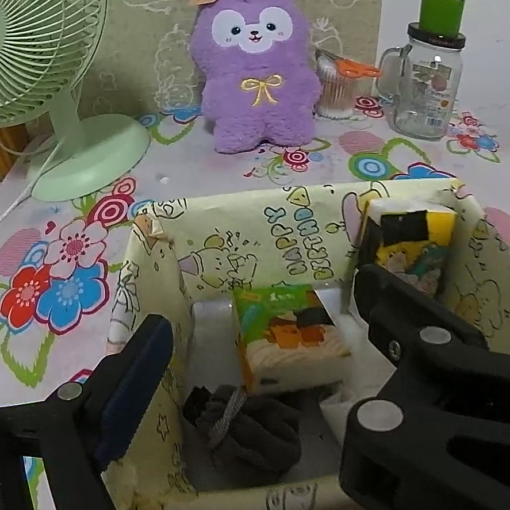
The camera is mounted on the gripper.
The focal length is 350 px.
The yellow cartoon tissue pack @ (290, 344): how wide?
(1) 10.8 centimeters
(2) 2.6 centimeters
(3) 5.3 centimeters
Answer: 3
Say the depth of the green desk fan @ (41, 22).
(1) 26.3 centimeters
(2) 18.7 centimeters
(3) 13.3 centimeters
Answer: 2
